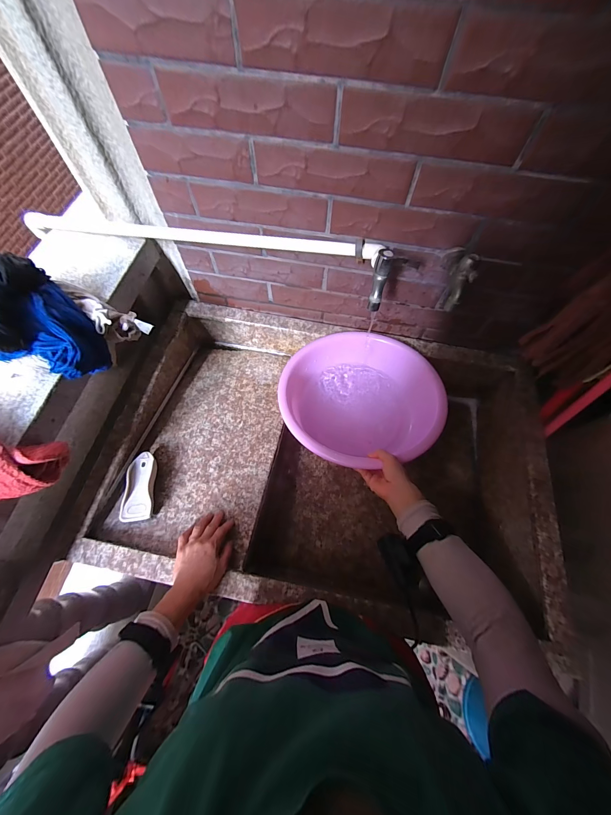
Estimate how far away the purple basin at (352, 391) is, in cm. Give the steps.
Opposite edges: (277, 399), (447, 399)
Actual size ≈ 37.6 cm
Apparent size = 447 - 277 = 170 px
Focal length ≈ 300 px
Distance = focal length · actual size / apparent size = 300 · 37.6 / 170 = 66.4 cm
